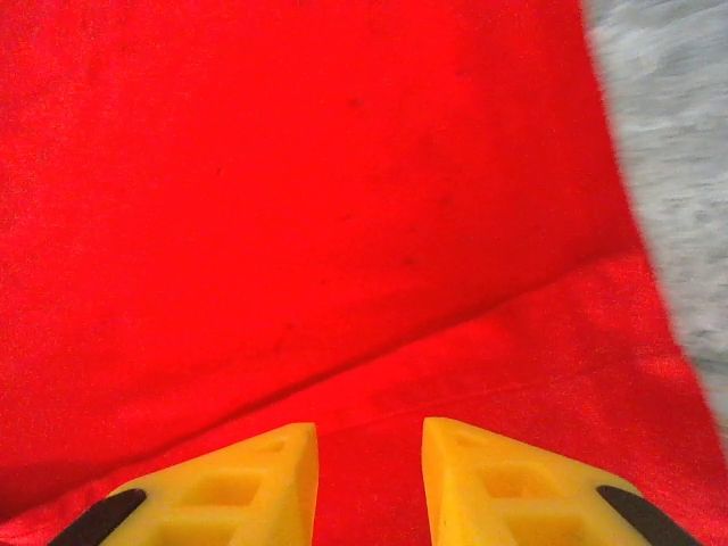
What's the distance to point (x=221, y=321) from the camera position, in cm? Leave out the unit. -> 17.9
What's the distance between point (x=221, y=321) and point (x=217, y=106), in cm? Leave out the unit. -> 8.9
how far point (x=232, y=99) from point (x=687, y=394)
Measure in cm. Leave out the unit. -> 18.9
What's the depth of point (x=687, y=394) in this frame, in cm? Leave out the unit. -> 12.5
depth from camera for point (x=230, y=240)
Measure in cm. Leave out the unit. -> 17.9
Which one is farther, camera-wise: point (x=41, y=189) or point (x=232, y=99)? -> point (x=41, y=189)
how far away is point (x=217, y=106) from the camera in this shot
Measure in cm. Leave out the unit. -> 18.3
